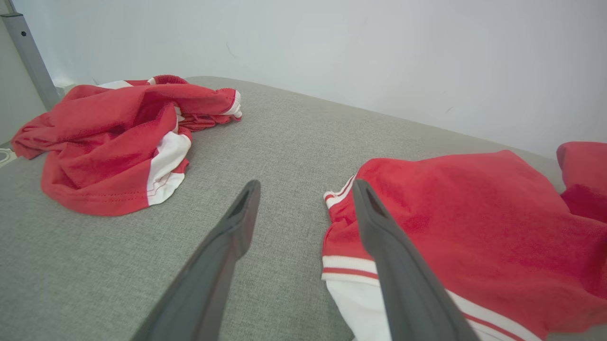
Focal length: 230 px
closer to camera: the surface at [229, 175] or the surface at [116, 61]? surface at [229, 175]
What's the z-distance of the surface at [512, 300] from the camera (centimeters)? Leave out the unit. 16.3
Estimate the camera's range to the surface at [222, 155]. Give it in centimeters. Leave out the unit. 24.9
Which of these is closer to the viewer: the surface at [440, 195] or the surface at [333, 249]? surface at [333, 249]
In this picture, how far from the camera is the surface at [102, 62] (centimeters)? Leave out the unit. 65.5
So how far is the surface at [512, 300] from the surface at [440, 195] (centimeters)? Leave out the unit. 9.4
